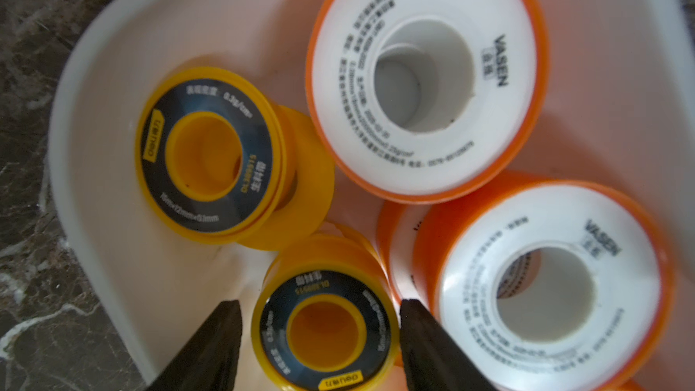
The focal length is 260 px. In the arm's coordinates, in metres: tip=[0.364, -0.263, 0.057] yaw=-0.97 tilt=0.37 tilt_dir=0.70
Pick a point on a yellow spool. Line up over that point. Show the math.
Yellow spool: at (325, 329)
Spot straight below the gripper: (318, 306)
Gap right in the image ≈ 0.003 m
Gap up in the image ≈ -0.008 m
Image right, in the arm's axes = (cos(yaw), sin(yaw)) = (cos(-0.97), sin(-0.97)) = (0.565, -0.825)
Image up, in the arm's axes = (-sin(yaw), cos(yaw)) = (0.825, 0.565)
Move = gap right × image right + gap up × image up = 0.003 × (0.565, -0.825) + (-0.008) × (0.825, 0.565) = (-0.005, -0.007) m
New position = tip + move = (0.364, -0.263) + (-0.005, -0.007) = (0.359, -0.270) m
Distance to move = √((-0.005)² + (-0.007)²) = 0.009 m
Lined up already (within 0.02 m)? 0.009 < 0.02, so yes
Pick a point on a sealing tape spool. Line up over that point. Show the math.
Sealing tape spool: at (447, 140)
Spot straight below the gripper: (318, 306)
Gap right in the image ≈ 0.040 m
Gap up in the image ≈ 0.059 m
Image right, in the arm's axes = (cos(yaw), sin(yaw)) = (cos(-0.97), sin(-0.97)) = (0.565, -0.825)
Image up, in the arm's axes = (-sin(yaw), cos(yaw)) = (0.825, 0.565)
Move = gap right × image right + gap up × image up = 0.040 × (0.565, -0.825) + 0.059 × (0.825, 0.565) = (0.071, 0.000) m
New position = tip + move = (0.364, -0.263) + (0.071, 0.000) = (0.435, -0.263) m
Distance to move = √(0.071² + 0.000²) = 0.071 m
Lined up already (within 0.02 m)? 0.071 ≥ 0.02, so no
